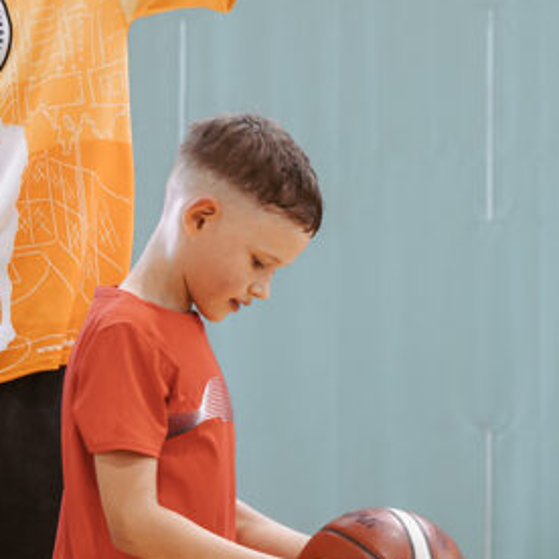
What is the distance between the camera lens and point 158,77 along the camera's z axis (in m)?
9.59

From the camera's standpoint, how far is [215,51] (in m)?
9.57

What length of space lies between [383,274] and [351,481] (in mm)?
1057

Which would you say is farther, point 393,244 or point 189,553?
point 393,244

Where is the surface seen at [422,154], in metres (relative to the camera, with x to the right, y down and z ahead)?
(0.72, -0.63, 9.33)

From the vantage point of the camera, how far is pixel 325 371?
9.29m

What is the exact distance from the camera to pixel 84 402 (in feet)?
6.81

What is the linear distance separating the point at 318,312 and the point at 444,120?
117cm

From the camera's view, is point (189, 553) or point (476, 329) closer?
point (189, 553)

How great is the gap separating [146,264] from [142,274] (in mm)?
13

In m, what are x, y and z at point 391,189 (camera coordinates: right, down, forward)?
(0.57, -0.46, 9.31)

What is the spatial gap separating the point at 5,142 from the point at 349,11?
7131 mm

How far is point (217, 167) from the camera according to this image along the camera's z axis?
213cm

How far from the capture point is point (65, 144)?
8.20 ft

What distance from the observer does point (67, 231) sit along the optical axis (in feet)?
8.11

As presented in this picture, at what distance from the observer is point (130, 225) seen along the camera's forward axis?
2.57 meters

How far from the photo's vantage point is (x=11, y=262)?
96.5 inches

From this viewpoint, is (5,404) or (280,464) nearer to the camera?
(5,404)

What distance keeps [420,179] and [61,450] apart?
7015 millimetres

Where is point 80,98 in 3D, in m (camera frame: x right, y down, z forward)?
(-0.27, -0.25, 2.53)

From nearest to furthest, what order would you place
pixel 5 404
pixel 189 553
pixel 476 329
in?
pixel 189 553 → pixel 5 404 → pixel 476 329

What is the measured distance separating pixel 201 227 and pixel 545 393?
710cm

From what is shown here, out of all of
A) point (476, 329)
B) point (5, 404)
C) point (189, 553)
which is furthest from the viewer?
point (476, 329)
